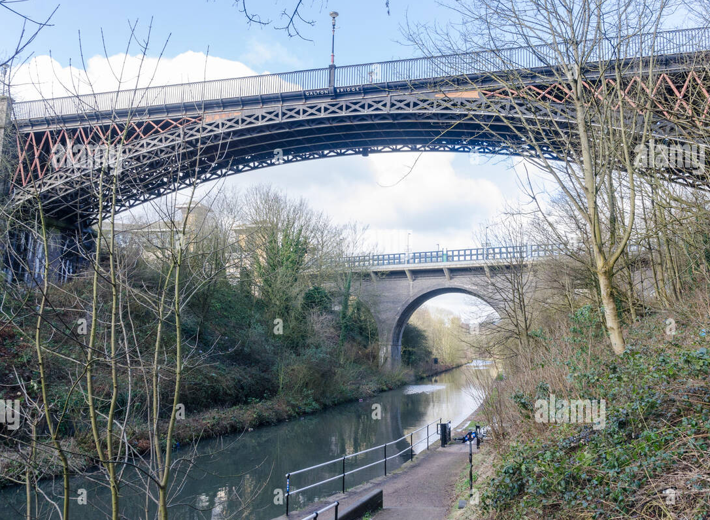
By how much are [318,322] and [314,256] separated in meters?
4.18

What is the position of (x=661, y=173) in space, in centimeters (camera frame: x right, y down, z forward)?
(390, -110, 637)

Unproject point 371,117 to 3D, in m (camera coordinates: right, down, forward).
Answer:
(0.75, -6.53, 23.61)

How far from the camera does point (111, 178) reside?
13.7 ft

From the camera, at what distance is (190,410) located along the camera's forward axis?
58.9ft

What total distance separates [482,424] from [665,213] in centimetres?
550

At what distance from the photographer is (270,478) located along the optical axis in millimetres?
12919

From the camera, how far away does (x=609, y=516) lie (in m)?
4.36

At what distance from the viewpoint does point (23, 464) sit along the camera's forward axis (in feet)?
10.8

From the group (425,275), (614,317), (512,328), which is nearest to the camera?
(614,317)

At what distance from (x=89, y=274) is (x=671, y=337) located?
843 cm

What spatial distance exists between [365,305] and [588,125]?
2563cm

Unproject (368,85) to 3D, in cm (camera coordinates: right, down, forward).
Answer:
(61, -775, 2289)

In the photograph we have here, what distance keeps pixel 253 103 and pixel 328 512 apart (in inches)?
834

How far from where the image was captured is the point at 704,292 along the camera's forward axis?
28.8 ft

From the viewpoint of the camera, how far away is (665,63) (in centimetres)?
1307

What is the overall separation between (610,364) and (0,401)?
27.9 ft

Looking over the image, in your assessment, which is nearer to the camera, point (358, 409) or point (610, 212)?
point (610, 212)

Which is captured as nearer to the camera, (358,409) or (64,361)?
(64,361)

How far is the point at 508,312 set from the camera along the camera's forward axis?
14.9m

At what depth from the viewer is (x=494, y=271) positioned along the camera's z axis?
17781 millimetres

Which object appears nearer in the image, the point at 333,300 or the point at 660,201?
the point at 660,201

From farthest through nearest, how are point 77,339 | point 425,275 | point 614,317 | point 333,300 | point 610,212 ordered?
point 425,275 > point 333,300 > point 610,212 > point 614,317 > point 77,339
